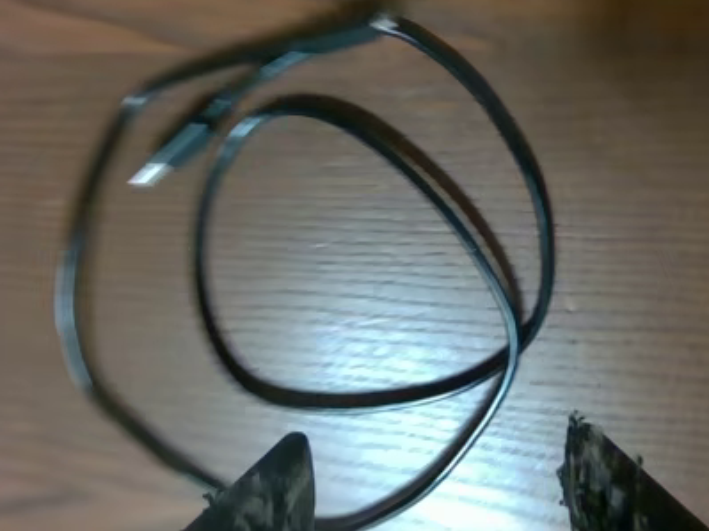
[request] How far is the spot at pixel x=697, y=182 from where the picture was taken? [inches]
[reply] 6.4 in.
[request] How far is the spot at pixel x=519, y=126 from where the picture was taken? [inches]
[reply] 6.9 in.
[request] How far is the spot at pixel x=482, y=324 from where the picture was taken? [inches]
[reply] 7.6 in.
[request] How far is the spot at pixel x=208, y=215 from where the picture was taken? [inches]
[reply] 8.4 in.
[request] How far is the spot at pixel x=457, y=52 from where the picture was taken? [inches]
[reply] 6.9 in.
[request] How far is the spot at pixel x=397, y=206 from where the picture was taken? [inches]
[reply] 7.6 in.
